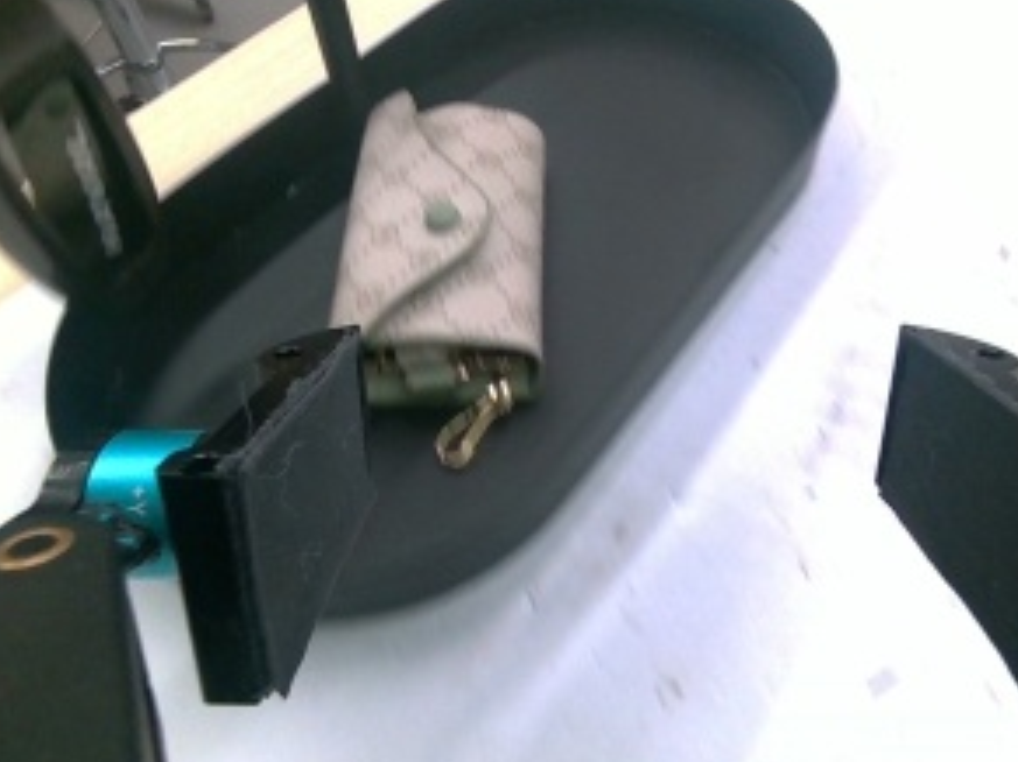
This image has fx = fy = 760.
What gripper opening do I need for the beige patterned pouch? 5.9 cm
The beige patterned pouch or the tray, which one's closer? the beige patterned pouch
